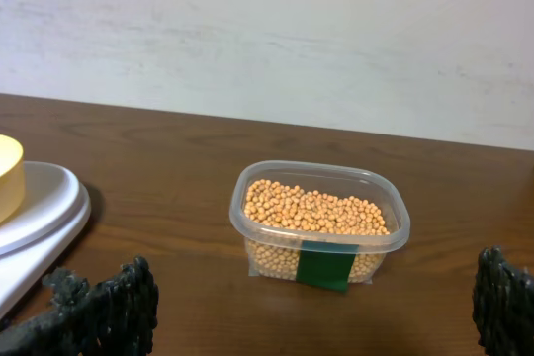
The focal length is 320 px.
left/right shift for the scale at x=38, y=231: 9 inches left.
the yellow scoop L/R of the jaws: Left.
end effector approach offset of the scale: 6 inches.
